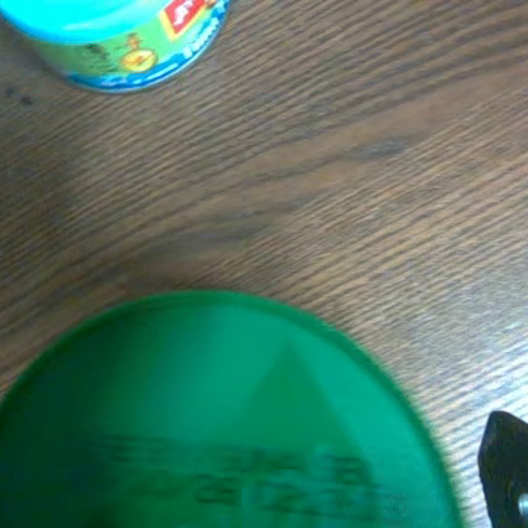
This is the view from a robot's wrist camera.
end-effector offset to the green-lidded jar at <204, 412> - left: 0 cm, up: 3 cm, back: 2 cm
